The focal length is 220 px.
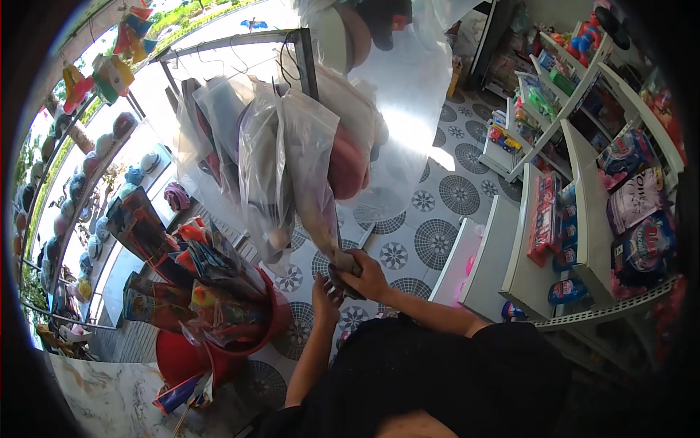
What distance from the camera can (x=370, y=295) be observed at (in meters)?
0.442

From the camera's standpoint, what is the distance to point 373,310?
1.266 m

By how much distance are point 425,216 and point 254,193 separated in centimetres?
138.5

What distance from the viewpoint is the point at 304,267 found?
4.621 ft

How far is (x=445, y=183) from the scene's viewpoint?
5.630 ft

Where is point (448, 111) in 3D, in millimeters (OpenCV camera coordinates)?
(1098, -1275, 2176)

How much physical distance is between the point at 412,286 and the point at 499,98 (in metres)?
2.997

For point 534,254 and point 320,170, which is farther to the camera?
point 534,254

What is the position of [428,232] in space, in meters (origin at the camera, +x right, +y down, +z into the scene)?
(0.535, 0.068, 1.525)

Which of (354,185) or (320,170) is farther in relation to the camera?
(354,185)

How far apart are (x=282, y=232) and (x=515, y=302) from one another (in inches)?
29.31

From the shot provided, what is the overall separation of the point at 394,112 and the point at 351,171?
0.707m

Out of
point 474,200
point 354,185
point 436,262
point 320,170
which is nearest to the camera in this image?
point 320,170

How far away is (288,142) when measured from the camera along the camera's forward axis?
1.065 feet

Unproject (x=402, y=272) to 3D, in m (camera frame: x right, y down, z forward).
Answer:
(0.310, 0.317, 1.384)

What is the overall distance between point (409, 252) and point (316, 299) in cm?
108.8

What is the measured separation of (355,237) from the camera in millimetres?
1480

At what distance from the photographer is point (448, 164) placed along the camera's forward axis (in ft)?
5.846

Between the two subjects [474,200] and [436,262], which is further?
[474,200]

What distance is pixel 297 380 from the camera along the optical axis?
37.6 cm

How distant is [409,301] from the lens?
0.416 m

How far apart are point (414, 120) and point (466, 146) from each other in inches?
51.03

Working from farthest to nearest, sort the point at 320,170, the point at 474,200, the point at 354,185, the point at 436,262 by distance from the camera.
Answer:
the point at 474,200
the point at 436,262
the point at 354,185
the point at 320,170
